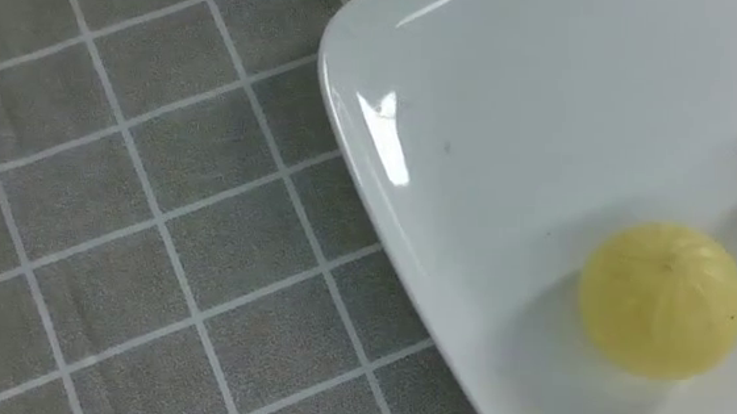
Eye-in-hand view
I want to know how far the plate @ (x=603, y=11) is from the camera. Approx. 46.3 cm
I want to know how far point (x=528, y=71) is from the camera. Approx. 45.3 cm
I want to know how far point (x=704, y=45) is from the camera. Approx. 45.9 cm
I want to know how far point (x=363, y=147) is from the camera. Approx. 43.0 cm
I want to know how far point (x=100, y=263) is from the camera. Approx. 43.0 cm
